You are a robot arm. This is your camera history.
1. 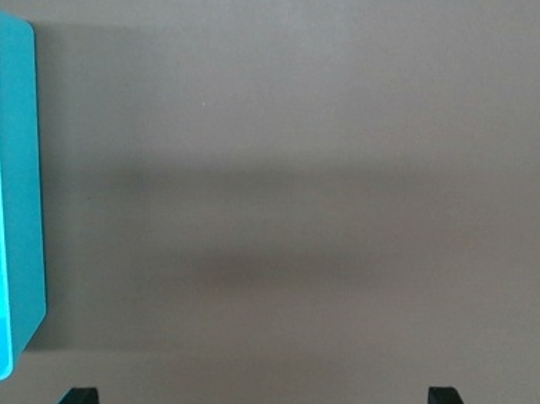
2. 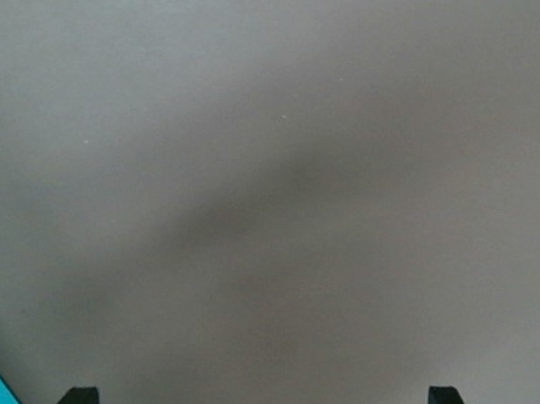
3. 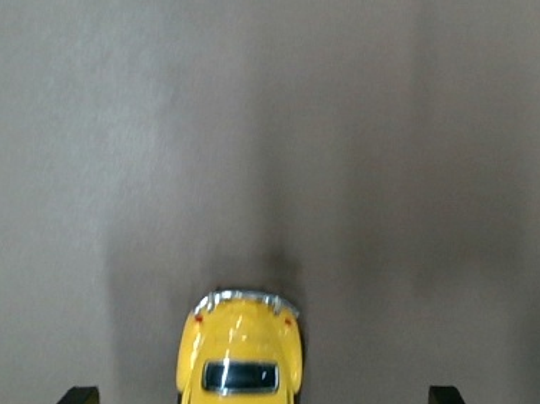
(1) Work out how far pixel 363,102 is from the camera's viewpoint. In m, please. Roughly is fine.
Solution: 0.21 metres
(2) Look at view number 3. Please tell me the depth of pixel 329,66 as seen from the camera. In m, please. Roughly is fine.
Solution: 0.21 metres
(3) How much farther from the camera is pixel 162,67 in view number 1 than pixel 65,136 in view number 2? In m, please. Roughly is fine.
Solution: 0.11 metres
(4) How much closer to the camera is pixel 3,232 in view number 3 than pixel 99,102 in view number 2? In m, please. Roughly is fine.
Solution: 0.20 metres
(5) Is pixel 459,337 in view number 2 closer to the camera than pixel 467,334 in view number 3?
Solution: nope
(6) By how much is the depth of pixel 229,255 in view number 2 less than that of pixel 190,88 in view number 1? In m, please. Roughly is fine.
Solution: 0.08 metres
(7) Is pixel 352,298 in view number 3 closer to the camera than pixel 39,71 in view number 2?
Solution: yep
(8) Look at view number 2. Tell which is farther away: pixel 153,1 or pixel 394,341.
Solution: pixel 394,341
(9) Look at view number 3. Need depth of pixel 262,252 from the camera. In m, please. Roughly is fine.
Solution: 0.22 metres
